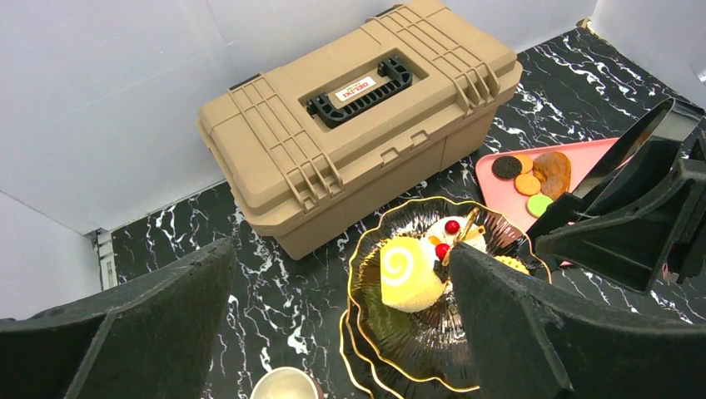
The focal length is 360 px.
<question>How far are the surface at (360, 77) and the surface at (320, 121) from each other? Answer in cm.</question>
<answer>10.0 cm</answer>
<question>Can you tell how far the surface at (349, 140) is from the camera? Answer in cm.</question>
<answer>44.7 cm</answer>
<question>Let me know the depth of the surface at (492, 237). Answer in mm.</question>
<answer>332 mm</answer>
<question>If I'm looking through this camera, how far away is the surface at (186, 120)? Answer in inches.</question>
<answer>24.1 in</answer>
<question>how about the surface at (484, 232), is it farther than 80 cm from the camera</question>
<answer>No</answer>
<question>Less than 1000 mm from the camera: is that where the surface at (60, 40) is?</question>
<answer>Yes</answer>
